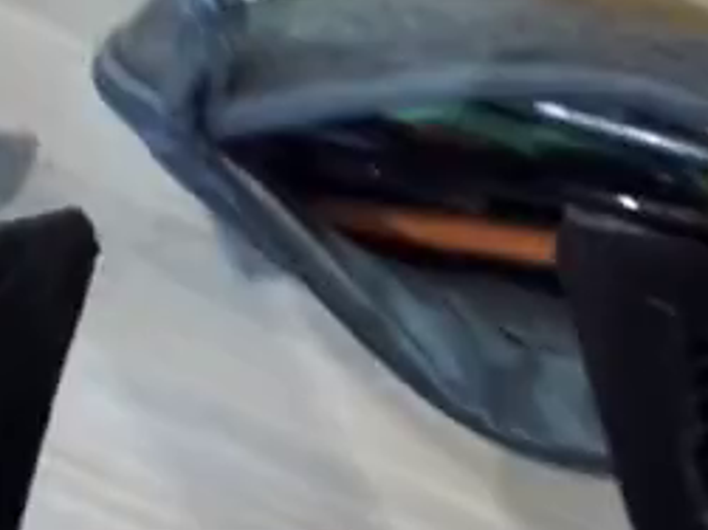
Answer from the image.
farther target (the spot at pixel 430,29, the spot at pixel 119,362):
The spot at pixel 119,362.
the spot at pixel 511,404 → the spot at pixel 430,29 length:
9.7 cm.
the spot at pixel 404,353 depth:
26.0 cm.
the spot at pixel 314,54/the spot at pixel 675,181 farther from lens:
The spot at pixel 675,181.
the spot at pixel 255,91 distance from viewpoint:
25.2 cm.
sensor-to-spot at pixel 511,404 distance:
26.5 cm.
